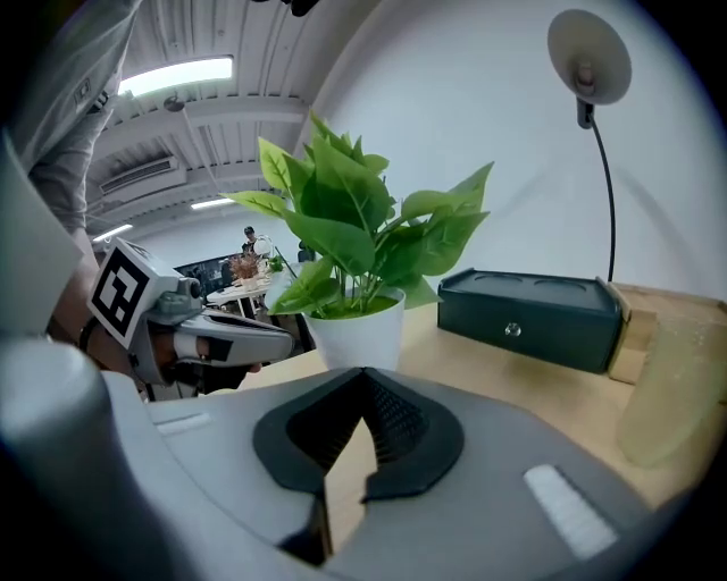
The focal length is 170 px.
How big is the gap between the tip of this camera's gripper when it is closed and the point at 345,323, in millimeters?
46

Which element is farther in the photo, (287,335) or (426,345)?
(426,345)

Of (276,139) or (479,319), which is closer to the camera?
(479,319)

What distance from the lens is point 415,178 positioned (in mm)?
792

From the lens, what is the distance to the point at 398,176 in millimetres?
882

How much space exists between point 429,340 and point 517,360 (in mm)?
119

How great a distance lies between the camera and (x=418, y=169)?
0.757 meters

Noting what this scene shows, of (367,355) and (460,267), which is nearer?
(367,355)

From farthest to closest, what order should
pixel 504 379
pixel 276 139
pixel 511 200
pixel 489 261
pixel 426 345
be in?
pixel 276 139 > pixel 489 261 > pixel 511 200 > pixel 426 345 > pixel 504 379

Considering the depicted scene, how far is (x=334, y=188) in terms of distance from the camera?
13.3 centimetres

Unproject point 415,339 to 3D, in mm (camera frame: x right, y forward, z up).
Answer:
(75, 247, -83)

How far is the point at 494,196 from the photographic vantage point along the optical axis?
0.512 metres

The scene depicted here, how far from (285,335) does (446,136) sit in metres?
0.926

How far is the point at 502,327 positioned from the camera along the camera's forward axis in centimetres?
18.0

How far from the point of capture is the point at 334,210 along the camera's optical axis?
14.5cm

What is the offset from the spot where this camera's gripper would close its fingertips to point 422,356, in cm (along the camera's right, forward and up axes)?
(8.0, 9.9, -4.0)

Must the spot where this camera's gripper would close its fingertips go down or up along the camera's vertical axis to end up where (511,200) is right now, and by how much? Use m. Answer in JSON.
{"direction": "up", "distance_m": 0.354}

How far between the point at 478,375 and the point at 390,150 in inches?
45.13

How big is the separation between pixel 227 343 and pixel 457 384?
8.59 inches

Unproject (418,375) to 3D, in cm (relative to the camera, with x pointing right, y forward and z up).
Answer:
(6.0, 17.6, -10.2)

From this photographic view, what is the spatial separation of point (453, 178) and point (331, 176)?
2.440ft

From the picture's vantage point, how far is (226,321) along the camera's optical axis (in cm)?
15.4

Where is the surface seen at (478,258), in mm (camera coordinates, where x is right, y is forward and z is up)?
(470, 635, 111)

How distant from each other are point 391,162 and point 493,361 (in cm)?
109.0

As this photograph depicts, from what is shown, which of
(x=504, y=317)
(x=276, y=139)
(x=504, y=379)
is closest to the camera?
(x=504, y=379)

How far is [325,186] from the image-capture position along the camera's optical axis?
13.2 cm

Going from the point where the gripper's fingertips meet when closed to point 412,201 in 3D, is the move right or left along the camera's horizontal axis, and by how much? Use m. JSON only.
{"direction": "right", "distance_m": 0.053}
